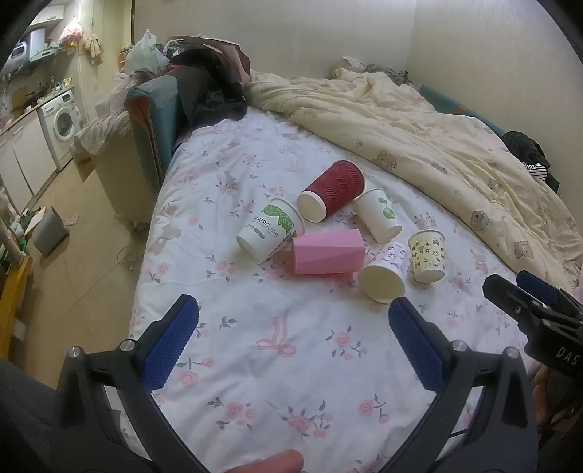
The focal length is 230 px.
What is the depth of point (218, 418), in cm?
16.3
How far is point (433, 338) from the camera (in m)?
0.07
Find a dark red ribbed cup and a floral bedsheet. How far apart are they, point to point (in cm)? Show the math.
Dark red ribbed cup: at (341, 183), depth: about 39.5 cm
Floral bedsheet: at (286, 362), depth: about 22.9 cm
Offset in the image plane: about 25.8 cm
Depth offset = 39.5 - 22.9 = 16.6 cm
Straight-line distance = sqrt(offset in the image plane^2 + depth offset^2) = sqrt(25.8^2 + 16.6^2) = 30.7 cm
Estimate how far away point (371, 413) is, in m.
0.19
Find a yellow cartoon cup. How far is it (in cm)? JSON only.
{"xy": [426, 245], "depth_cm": 31.6}
